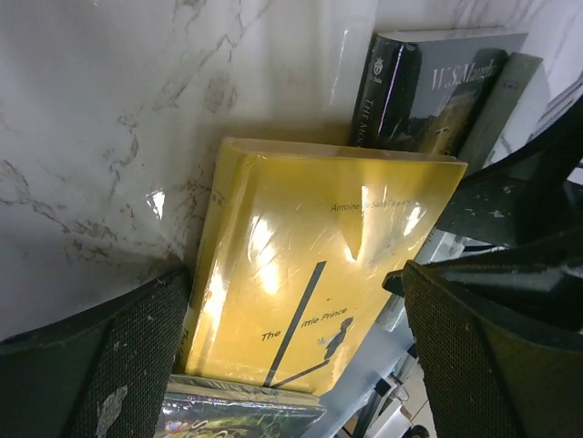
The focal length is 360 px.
Find the left/right offset of the black book near (428, 87) relative to the tips of the gripper.
1) 6.6 cm right 2) 6.6 cm left
Answer: 1
Along the direction of approach, how far does the black book near (428, 87) lie ahead of the tips?
1) 4.1 cm 2) 7.9 cm
Answer: 2
